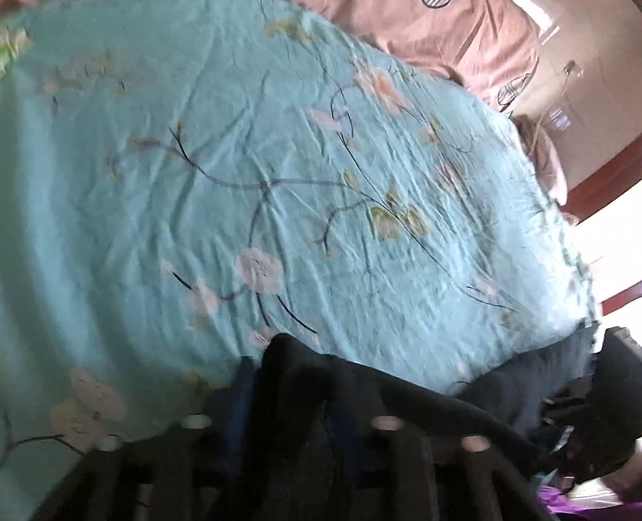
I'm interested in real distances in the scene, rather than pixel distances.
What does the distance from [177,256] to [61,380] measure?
3.57 inches

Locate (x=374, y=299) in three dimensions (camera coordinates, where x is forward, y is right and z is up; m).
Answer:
(0.205, 0.037, -0.027)

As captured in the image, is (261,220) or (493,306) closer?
(261,220)

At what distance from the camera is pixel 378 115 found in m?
0.331

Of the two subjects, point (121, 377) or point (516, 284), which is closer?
point (121, 377)

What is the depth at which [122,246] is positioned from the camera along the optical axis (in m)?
0.134

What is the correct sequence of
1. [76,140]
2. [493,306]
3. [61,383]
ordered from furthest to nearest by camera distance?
[493,306] → [76,140] → [61,383]

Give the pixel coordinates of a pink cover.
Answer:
(419, 18)

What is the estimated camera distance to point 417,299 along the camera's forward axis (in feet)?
0.752

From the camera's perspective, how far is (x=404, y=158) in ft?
1.040

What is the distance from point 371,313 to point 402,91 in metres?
0.363

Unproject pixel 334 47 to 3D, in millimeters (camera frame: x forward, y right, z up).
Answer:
(330, 25, 289)

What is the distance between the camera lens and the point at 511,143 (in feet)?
2.037

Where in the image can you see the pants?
[298,376]

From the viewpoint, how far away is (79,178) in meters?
0.131

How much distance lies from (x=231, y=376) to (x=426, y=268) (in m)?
0.185

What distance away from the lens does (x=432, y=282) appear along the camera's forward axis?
0.811 feet

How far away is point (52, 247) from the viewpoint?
0.110m

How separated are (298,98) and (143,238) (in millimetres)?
203
